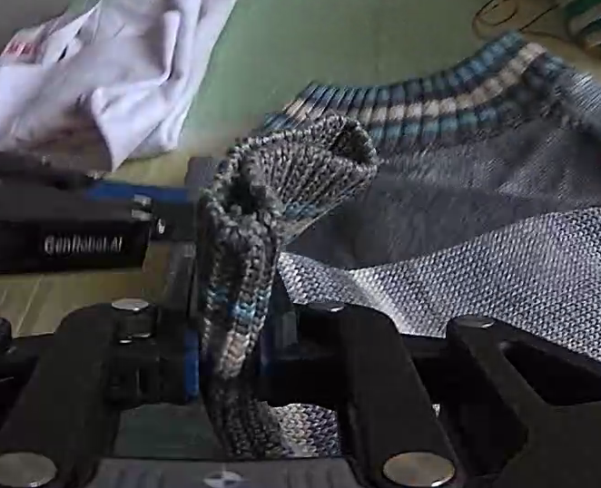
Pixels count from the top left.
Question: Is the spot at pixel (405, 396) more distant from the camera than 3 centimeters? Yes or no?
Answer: yes

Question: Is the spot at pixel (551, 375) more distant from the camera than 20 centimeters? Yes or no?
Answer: no

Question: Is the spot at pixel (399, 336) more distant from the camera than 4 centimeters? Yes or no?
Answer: yes

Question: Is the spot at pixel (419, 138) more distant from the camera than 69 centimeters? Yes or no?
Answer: no

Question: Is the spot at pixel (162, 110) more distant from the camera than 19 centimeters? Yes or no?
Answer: yes

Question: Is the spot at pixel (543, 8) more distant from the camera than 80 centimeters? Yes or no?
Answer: no

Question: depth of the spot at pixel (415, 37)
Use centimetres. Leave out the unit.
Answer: 38.7

